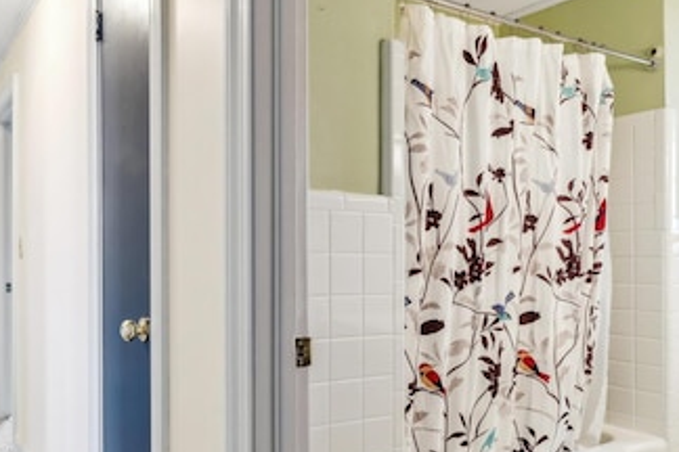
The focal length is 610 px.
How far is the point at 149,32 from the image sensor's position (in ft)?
5.45

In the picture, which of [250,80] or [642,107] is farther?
[642,107]

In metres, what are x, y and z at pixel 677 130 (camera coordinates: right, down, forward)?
(1.44, -0.41, 2.98)

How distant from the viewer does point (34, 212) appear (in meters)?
2.80

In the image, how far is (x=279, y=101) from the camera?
1.31 m

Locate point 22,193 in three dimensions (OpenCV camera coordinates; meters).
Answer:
(-1.69, -0.18, 3.01)

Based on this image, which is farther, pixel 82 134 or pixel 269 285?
pixel 82 134

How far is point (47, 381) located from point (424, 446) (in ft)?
5.57

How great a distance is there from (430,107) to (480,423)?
110cm

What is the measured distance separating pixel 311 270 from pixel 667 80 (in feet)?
6.85

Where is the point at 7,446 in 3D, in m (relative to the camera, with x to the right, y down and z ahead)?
(-1.96, 1.31, 3.26)

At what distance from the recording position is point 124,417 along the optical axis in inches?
71.5

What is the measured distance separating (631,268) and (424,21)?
159 cm

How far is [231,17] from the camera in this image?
132 centimetres

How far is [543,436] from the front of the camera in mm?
2432

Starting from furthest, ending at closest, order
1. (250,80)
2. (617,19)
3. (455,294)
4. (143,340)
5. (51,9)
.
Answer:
(617,19), (51,9), (455,294), (143,340), (250,80)

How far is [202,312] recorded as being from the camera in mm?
1423

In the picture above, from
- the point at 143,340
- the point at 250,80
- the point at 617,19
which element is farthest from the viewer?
the point at 617,19

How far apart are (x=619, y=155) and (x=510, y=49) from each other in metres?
0.96

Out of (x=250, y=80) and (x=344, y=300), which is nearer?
(x=250, y=80)

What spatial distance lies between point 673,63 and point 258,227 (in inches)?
94.5

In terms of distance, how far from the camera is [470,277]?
221 centimetres

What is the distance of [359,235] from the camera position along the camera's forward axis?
1729 millimetres
